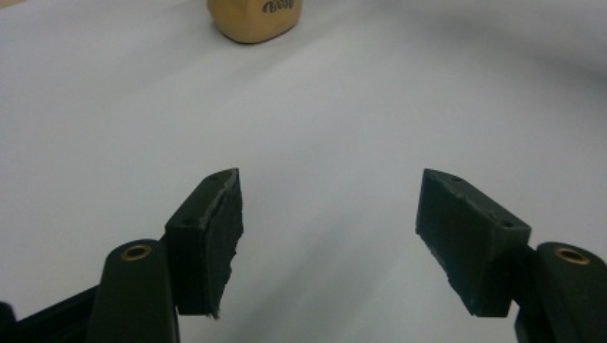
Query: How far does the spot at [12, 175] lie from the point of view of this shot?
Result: 19.7cm.
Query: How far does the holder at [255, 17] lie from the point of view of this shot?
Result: 26.0cm.
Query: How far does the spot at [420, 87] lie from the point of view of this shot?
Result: 26.9cm.
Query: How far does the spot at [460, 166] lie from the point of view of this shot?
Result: 22.6cm.
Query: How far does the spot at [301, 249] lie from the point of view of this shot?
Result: 18.4cm.
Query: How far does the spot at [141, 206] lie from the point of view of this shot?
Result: 19.2cm.
